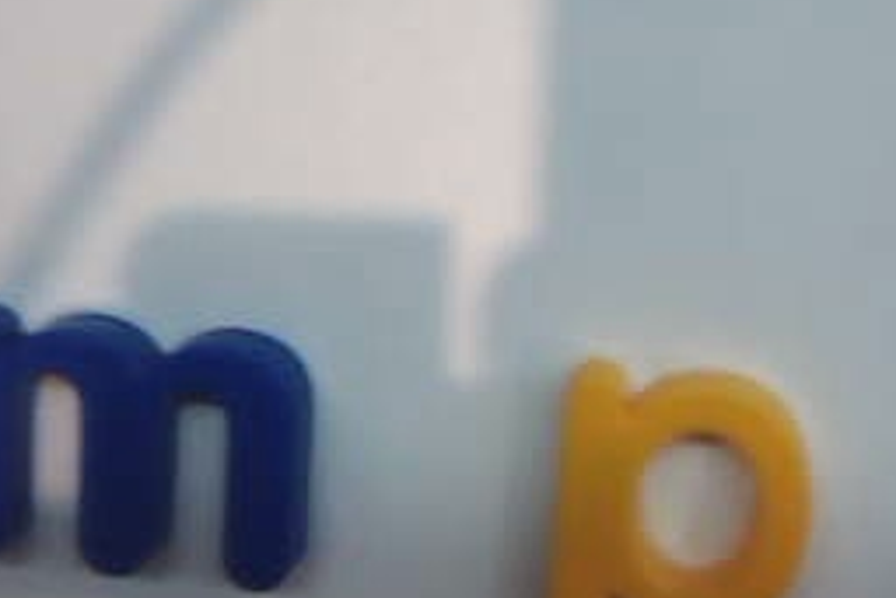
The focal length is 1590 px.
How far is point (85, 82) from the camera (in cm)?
14.4
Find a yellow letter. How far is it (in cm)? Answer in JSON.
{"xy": [607, 561], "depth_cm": 14.2}
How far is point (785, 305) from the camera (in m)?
0.141
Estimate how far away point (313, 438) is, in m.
0.148
